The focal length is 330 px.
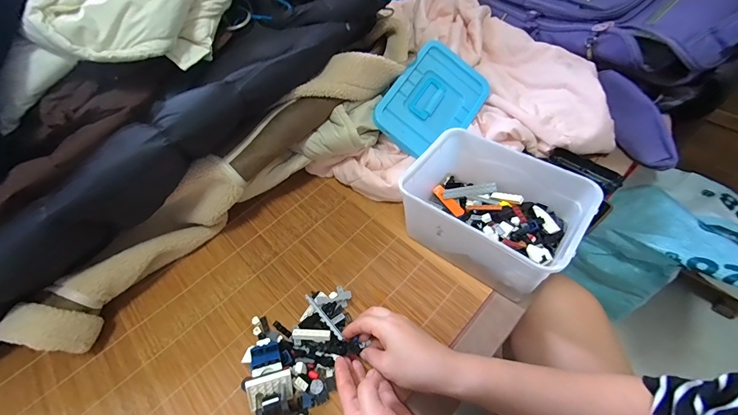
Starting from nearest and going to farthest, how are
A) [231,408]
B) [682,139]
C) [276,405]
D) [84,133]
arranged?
[276,405] → [231,408] → [84,133] → [682,139]

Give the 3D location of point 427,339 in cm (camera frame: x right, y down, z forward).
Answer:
(6.3, 14.1, 34.9)

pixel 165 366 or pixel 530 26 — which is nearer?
pixel 165 366

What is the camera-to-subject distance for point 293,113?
485mm

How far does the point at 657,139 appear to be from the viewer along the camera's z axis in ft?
1.736

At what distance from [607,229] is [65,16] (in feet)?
2.632

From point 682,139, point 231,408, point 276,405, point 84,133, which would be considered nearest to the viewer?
point 276,405

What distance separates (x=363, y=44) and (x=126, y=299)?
60.0 centimetres

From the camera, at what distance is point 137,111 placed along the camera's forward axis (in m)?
0.444

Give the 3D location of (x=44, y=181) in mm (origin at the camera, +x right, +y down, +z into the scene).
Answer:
(-410, -33, 411)

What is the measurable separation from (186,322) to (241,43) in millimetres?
423

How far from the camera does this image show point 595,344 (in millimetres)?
414

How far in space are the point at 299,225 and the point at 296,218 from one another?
17 millimetres

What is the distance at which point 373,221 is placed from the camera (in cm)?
52.9

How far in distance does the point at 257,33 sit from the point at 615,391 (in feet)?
2.079

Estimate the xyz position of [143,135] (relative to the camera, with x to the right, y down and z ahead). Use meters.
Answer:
(-0.261, -0.083, 0.376)

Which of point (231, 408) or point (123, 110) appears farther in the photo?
point (123, 110)

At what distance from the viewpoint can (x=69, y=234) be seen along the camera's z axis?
37.4 cm

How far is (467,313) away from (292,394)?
239 mm

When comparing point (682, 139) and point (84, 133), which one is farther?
point (682, 139)

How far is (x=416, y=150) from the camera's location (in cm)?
54.0

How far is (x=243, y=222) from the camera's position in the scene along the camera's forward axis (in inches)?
21.82

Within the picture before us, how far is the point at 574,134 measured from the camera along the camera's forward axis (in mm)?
522
